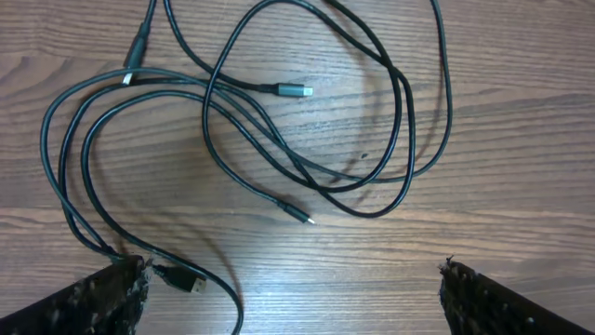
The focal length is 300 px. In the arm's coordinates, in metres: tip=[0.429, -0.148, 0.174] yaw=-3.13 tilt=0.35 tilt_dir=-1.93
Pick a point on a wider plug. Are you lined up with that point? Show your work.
Wider plug: at (189, 278)
Spot straight below the gripper: (270, 180)
Offset right in the picture ≈ -0.072 m
Offset up in the picture ≈ -0.087 m
Picture right, in the arm's axes = (cos(yaw), sin(yaw)) = (cos(-3.13), sin(-3.13)) = (-1.000, -0.012)
Picture up, in the arm's axes = (-sin(yaw), cos(yaw)) = (0.012, -1.000)
Move = offset right · picture right + offset up · picture up = -0.072 · (-1.000, -0.012) + (-0.087) · (0.012, -1.000) = (0.071, 0.088) m
Goal = tip + move = (0.429, -0.148) + (0.071, 0.088) = (0.500, -0.060) m
Length of the move = √(0.071² + 0.088²) = 0.113 m
Lined up (within 0.02 m)? 0.113 ≥ 0.02, so no
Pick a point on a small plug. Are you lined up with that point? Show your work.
Small plug: at (299, 217)
Spot straight below the gripper: (270, 180)
Offset right in the picture ≈ 0.026 m
Offset up in the picture ≈ -0.032 m
Picture right, in the arm's axes = (cos(yaw), sin(yaw)) = (cos(-3.13), sin(-3.13)) = (-1.000, -0.012)
Picture up, in the arm's axes = (-sin(yaw), cos(yaw)) = (0.012, -1.000)
Move = offset right · picture right + offset up · picture up = 0.026 · (-1.000, -0.012) + (-0.032) · (0.012, -1.000) = (-0.026, 0.032) m
Goal = tip + move = (0.429, -0.148) + (-0.026, 0.032) = (0.403, -0.116) m
Length of the move = √((-0.026)² + 0.032²) = 0.041 m
Lined up (within 0.02 m)? 0.041 ≥ 0.02, so no
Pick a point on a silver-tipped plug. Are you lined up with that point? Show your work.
Silver-tipped plug: at (293, 90)
Spot straight below the gripper: (270, 180)
Offset right in the picture ≈ 0.018 m
Offset up in the picture ≈ 0.077 m
Picture right, in the arm's axes = (cos(yaw), sin(yaw)) = (cos(-3.13), sin(-3.13)) = (-1.000, -0.012)
Picture up, in the arm's axes = (-sin(yaw), cos(yaw)) = (0.012, -1.000)
Move = offset right · picture right + offset up · picture up = 0.018 · (-1.000, -0.012) + 0.077 · (0.012, -1.000) = (-0.017, -0.077) m
Goal = tip + move = (0.429, -0.148) + (-0.017, -0.077) = (0.412, -0.225) m
Length of the move = √((-0.017)² + (-0.077)²) = 0.079 m
Lined up (within 0.02 m)? 0.079 ≥ 0.02, so no
